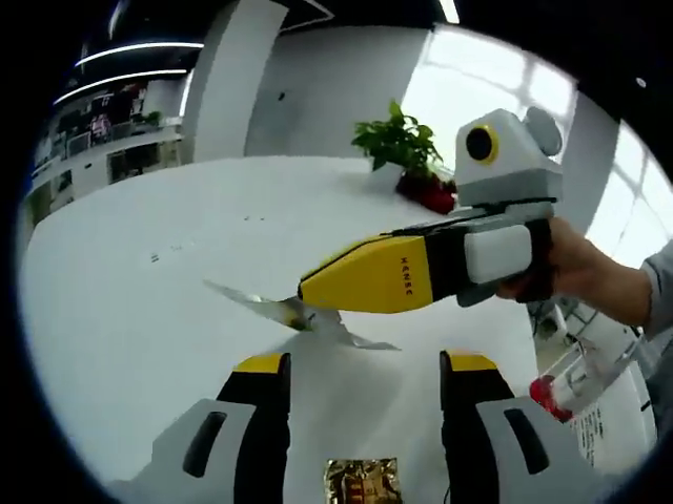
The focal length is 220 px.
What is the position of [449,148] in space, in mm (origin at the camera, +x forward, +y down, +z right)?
(1871, -1089, 899)

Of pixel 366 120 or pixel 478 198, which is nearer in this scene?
pixel 478 198

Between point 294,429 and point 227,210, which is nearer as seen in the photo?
point 294,429

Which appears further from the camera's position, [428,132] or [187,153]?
[187,153]

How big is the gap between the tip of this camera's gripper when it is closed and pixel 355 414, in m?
0.102

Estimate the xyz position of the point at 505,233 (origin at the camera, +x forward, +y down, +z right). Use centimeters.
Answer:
(7.2, -1.0, 5.7)

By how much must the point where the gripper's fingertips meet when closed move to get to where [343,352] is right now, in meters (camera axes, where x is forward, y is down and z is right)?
(0.102, 0.050, -0.013)

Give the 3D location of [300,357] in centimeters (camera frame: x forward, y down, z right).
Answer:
(20.6, 10.0, -5.9)

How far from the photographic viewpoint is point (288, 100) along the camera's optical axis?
220.4 cm

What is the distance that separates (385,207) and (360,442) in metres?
0.646

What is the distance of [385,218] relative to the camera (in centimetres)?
61.0

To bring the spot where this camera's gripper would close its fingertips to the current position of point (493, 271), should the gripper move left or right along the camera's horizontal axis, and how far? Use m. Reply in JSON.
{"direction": "right", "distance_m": 0.054}

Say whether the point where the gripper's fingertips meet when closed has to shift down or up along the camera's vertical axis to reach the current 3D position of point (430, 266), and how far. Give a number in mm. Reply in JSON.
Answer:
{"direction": "up", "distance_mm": 48}

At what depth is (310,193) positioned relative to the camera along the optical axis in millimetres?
616

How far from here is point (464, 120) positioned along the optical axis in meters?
1.686

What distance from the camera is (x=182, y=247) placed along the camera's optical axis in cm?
27.3

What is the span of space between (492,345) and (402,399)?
19.7 centimetres

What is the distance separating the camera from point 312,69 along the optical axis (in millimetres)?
1946

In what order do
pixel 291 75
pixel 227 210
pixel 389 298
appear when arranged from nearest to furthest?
pixel 389 298 → pixel 227 210 → pixel 291 75

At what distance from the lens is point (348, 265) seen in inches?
3.16

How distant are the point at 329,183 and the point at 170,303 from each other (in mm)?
670

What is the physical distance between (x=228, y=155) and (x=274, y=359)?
2824 millimetres

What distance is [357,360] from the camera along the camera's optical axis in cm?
22.0

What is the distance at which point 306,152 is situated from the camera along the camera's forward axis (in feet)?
8.122

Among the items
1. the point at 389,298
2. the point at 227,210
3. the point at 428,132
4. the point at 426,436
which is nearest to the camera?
the point at 389,298

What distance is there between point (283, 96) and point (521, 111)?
277.5 centimetres

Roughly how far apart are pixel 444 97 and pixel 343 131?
3.843 ft
